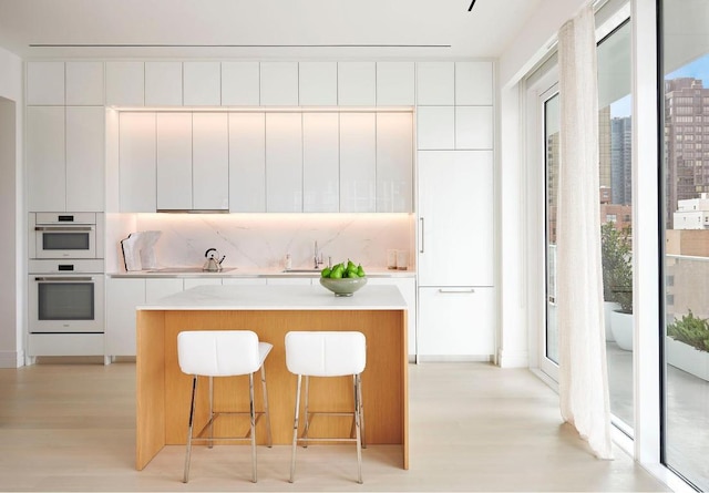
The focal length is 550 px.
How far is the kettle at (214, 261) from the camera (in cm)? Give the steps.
Edges: (214, 247), (214, 272)
True span ≈ 25.2 cm
Span in pixels = 272 − 247 = 25 px
Depth = focal length × true span ÷ span in pixels = 550 × 25.2 ÷ 25 = 554.4 cm
